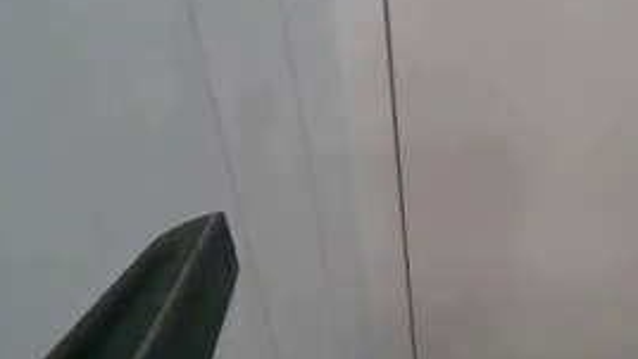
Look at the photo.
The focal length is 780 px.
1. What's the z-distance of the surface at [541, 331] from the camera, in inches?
about 25.7 in
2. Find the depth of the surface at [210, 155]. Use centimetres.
about 31.3 cm
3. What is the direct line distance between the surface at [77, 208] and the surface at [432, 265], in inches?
about 17.1 in
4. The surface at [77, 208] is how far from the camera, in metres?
about 0.230 m
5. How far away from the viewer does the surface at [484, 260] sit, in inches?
about 24.3 in
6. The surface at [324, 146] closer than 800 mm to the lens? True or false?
true
